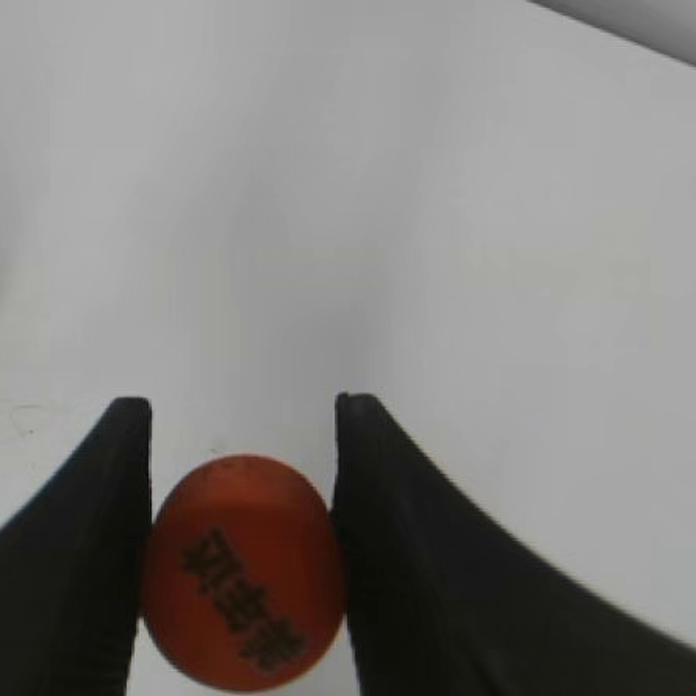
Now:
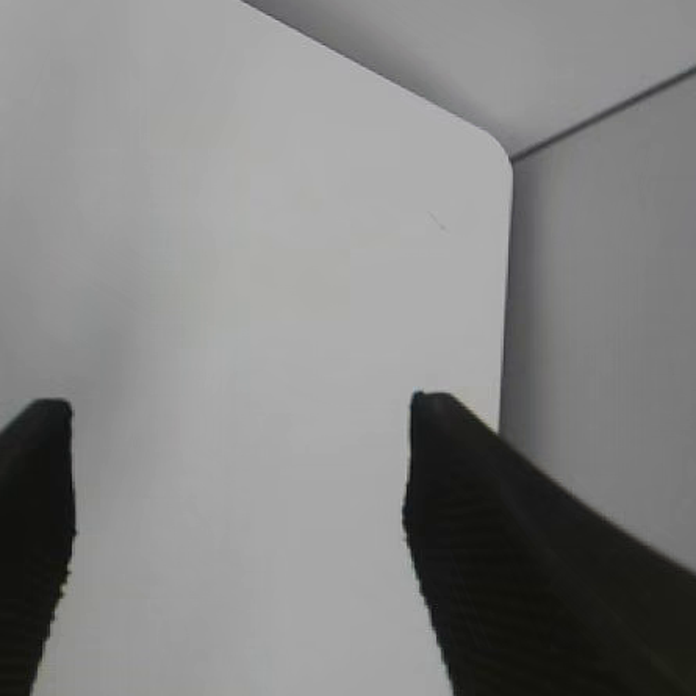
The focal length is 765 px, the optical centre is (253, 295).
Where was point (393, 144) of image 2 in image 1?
out of view
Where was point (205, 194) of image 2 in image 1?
[519, 213]
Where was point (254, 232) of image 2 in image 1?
[563, 246]
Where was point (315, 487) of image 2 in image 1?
[604, 479]
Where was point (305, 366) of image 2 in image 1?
[604, 371]
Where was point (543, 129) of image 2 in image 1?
out of view
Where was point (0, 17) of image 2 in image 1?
[354, 70]
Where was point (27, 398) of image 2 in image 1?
[363, 383]
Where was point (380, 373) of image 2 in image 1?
[682, 381]
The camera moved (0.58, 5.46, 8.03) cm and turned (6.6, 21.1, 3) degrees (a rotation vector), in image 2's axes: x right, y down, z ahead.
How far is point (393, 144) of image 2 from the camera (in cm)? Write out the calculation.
Same point in image 1: out of view, so can't triangulate
Estimated depth: about 46.9 cm
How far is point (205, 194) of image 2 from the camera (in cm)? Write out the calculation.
Same point in image 1: (519, 213)
Lens distortion: small
With the camera's turn undone = (519, 213) rotated by (-6.6, -21.1, -3) degrees = (224, 299)
Shift in y = 299 - 194 = 105 px
Pixels from centre = 299 - 295 = 4 px
Depth = (focal length * move down - pixels from centre * move ahead) / shift = (765 * 5.46 - 4 * 8.03) / 105 = (4176.9 - 32.12) / 105 = 4144.78 / 105 = 39.5 cm
